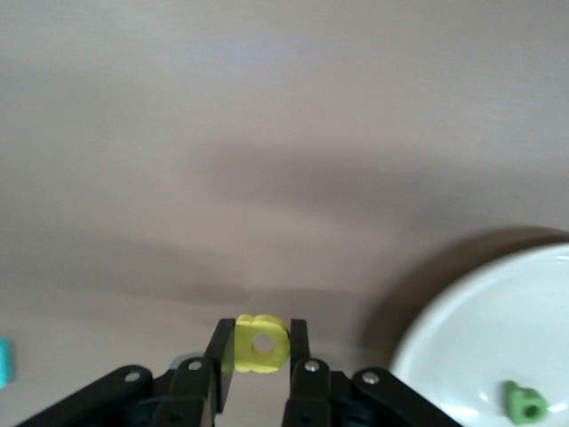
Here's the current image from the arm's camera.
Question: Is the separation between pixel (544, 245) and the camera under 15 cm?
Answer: No

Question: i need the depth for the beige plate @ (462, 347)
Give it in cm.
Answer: Around 21.9 cm

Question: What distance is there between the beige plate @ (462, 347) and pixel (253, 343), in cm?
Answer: Around 14.7 cm

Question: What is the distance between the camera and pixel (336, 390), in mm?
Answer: Around 110 mm

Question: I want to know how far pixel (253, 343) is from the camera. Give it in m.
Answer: Around 0.150 m

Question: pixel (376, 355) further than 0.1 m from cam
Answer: Yes

